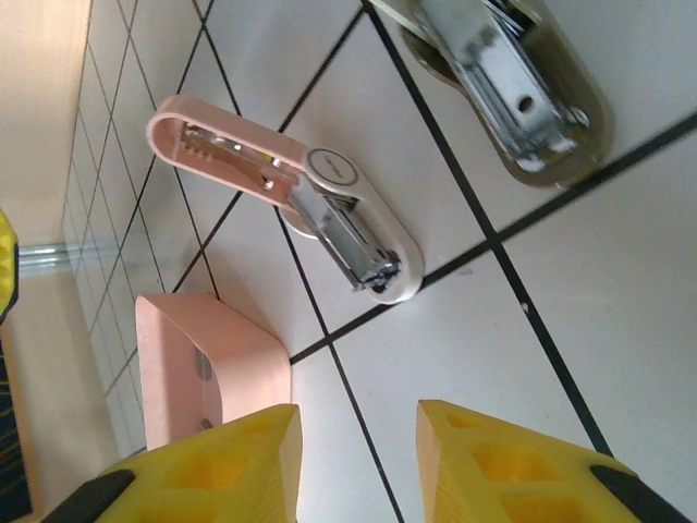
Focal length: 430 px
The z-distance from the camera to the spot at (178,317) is 24 centimeters.
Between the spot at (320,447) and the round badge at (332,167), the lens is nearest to the round badge at (332,167).
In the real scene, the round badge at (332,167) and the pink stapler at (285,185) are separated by 2 centimeters, point to point.
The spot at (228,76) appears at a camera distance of 24 centimeters.
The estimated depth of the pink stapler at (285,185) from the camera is 17 centimeters.
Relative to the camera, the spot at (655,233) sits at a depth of 10 centimeters.
